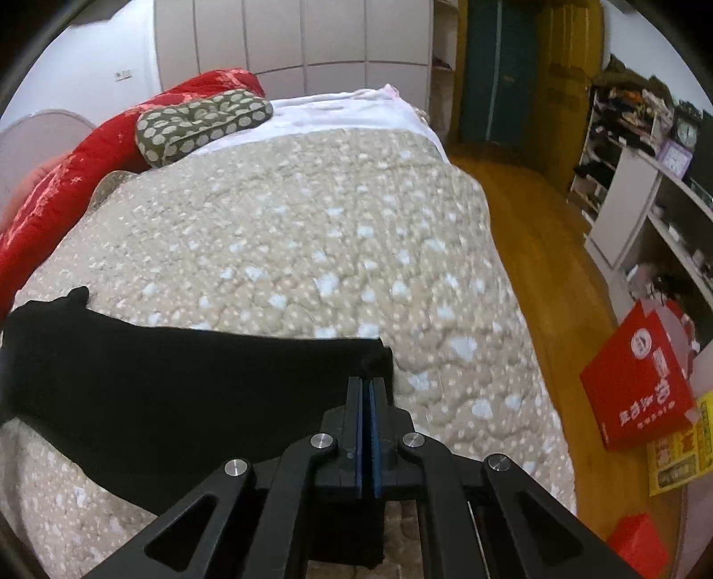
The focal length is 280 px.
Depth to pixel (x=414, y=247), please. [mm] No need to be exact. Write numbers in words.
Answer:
Two hundred eight millimetres
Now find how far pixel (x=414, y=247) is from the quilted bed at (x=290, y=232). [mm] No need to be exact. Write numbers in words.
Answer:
One hundred seven millimetres
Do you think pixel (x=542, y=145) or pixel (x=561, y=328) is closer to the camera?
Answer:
Pixel (x=561, y=328)
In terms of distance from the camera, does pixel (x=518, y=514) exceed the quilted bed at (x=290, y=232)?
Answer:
No
